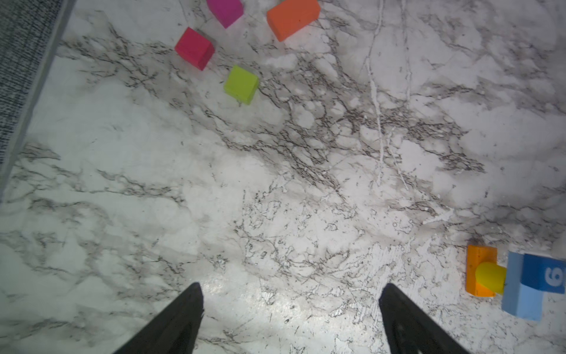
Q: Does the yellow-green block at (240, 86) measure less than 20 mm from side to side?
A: no
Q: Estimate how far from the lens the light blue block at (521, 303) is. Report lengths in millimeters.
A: 205 mm
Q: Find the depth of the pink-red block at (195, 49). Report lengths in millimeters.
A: 225 mm
